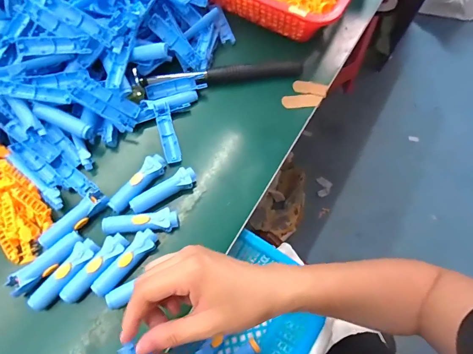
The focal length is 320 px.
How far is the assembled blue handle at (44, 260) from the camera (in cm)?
32.9
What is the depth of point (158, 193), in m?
0.360
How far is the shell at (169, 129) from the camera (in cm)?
39.6
